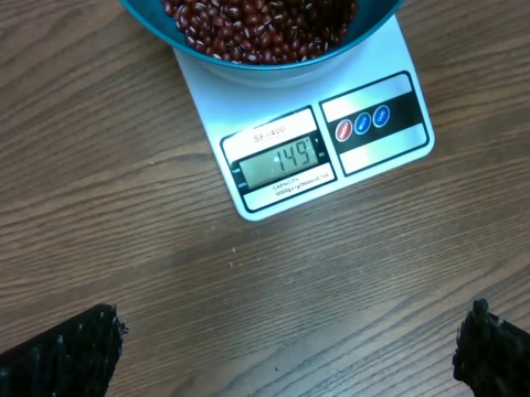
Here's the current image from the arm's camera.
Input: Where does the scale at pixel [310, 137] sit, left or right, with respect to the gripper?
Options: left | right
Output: right
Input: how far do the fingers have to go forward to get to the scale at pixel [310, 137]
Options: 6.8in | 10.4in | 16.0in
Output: 6.8in
